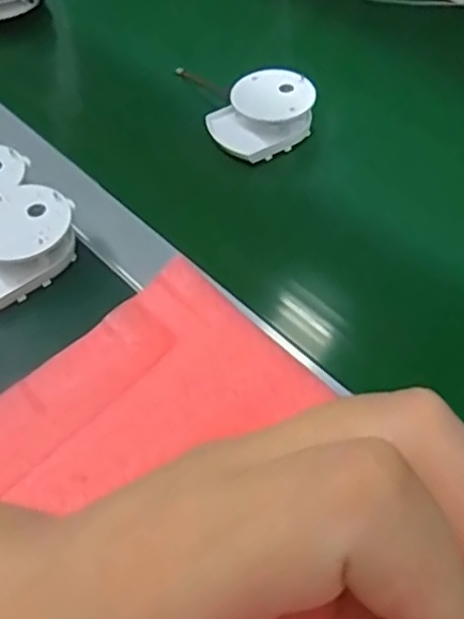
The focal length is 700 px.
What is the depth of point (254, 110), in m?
0.521
